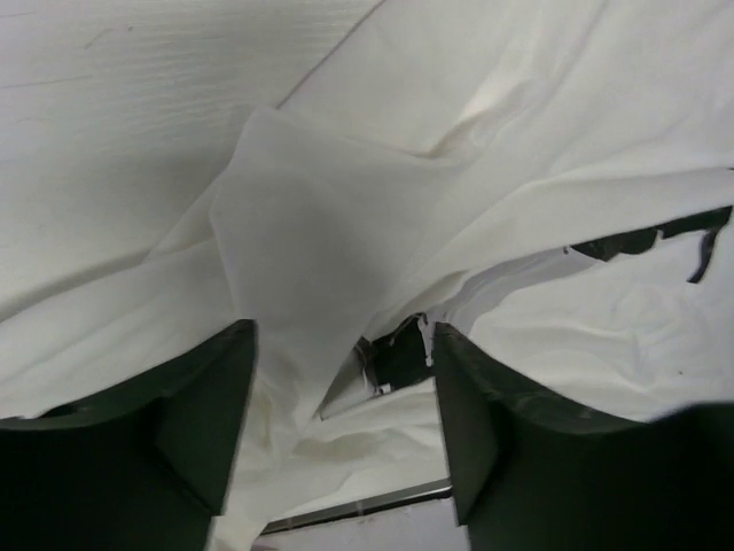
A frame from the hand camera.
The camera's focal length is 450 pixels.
As seen in the photo, which lies farther from the camera: the point at (x=731, y=278) or the point at (x=158, y=332)? The point at (x=731, y=278) is the more distant one.
Estimate the true distance between the point at (x=615, y=379) and the point at (x=731, y=278). roughly 0.092 m
Give an estimate of the distance between the point at (x=158, y=332) and the point at (x=468, y=132). Somewhere around 0.158 m.
Depth to the point at (x=615, y=379), please. It's about 0.305 m away.
What's the depth to the point at (x=468, y=132)? 0.176 m, roughly.
